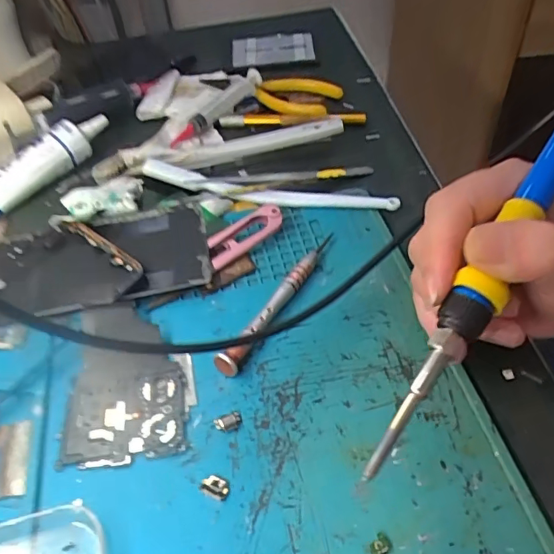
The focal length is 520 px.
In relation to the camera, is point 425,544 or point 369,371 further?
point 369,371

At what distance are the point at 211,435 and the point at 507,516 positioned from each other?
132mm

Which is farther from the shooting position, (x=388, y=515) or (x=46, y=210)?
(x=46, y=210)

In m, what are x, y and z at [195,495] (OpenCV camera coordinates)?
(-0.036, 0.096, 0.224)

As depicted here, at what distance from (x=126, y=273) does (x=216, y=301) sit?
0.184 ft

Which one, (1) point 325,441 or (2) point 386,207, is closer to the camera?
(1) point 325,441

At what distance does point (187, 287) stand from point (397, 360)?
4.86 inches

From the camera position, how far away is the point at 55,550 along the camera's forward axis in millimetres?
208

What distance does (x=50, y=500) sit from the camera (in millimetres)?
226

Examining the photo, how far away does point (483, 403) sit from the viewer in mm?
245

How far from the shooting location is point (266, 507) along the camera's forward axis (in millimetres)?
219

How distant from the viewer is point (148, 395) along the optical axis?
0.845ft

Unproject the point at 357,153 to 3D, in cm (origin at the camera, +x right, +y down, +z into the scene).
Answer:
(6.0, -9.2, 39.7)

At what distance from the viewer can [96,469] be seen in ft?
0.767

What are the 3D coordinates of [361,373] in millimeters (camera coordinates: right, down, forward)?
(43, 49, 263)

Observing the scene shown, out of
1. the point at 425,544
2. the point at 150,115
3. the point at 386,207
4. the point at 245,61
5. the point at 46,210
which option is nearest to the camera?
the point at 425,544

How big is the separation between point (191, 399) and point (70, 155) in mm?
231

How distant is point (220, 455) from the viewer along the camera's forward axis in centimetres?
23.6

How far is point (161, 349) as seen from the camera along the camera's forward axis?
21.8 cm

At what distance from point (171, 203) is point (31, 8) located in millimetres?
353

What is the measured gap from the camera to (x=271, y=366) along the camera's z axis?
0.880 feet

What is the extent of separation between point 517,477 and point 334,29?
0.459 metres

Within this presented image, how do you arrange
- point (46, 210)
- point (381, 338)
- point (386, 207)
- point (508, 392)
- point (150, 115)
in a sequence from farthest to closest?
point (150, 115) → point (46, 210) → point (386, 207) → point (381, 338) → point (508, 392)
